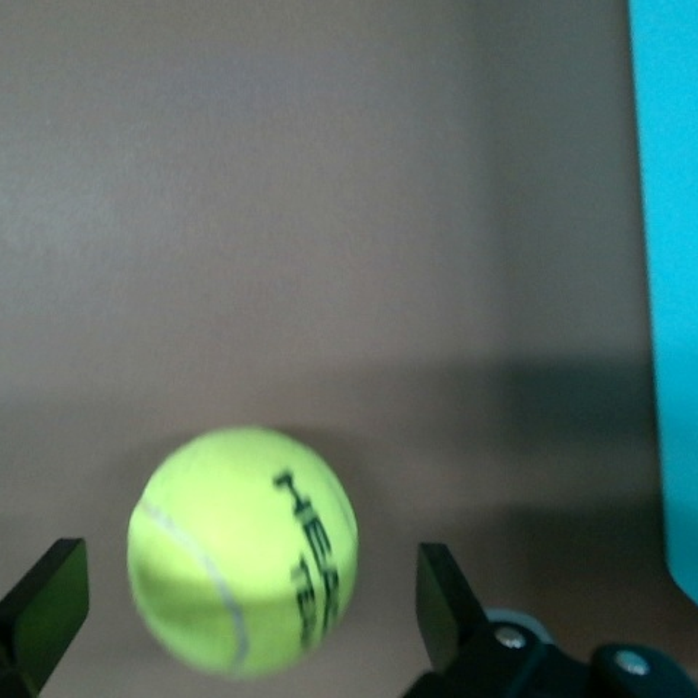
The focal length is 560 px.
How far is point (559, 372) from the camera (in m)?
0.194
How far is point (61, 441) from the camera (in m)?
0.197
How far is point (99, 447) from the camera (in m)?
0.197
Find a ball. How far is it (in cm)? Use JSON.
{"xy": [243, 546], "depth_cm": 13.3}
